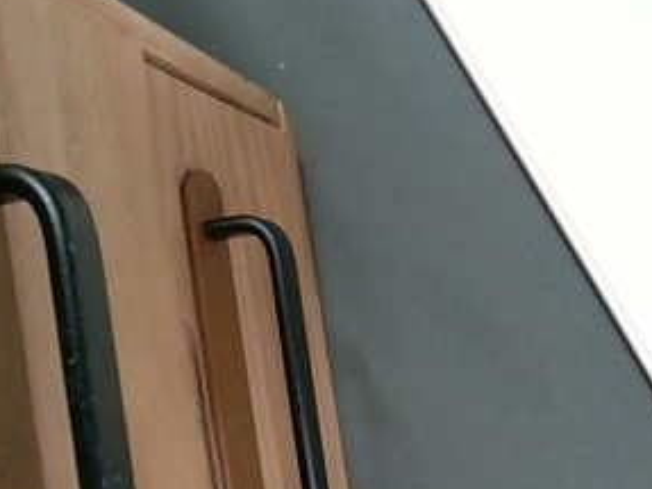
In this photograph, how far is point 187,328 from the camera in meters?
0.312

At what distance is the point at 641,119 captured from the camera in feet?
1.387

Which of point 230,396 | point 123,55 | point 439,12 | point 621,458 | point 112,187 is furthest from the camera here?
point 439,12

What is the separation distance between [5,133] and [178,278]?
91 mm

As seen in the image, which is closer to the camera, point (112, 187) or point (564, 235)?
point (112, 187)

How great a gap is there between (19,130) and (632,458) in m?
0.320

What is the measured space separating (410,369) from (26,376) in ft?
0.870

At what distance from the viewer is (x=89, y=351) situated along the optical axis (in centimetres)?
21.2

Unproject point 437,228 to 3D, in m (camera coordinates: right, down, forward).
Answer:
(0.058, -0.007, 0.455)

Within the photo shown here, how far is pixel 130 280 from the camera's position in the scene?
0.281 meters

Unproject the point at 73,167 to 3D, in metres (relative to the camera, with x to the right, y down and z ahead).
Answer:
(-0.075, -0.022, 0.265)

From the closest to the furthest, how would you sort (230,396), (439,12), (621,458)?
(230,396), (621,458), (439,12)

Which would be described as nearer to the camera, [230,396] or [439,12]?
[230,396]

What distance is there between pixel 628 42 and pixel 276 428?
0.815ft

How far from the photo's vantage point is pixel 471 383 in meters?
0.444

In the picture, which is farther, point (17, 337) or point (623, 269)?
point (623, 269)

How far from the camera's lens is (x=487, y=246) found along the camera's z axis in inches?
17.53

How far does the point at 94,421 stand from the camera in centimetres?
20.9

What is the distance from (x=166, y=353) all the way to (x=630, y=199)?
245 millimetres

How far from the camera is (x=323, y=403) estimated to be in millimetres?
445

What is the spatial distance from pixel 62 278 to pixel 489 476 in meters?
0.293

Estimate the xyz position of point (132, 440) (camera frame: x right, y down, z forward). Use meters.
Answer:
(-0.058, 0.059, 0.261)

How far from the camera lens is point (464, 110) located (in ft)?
1.485
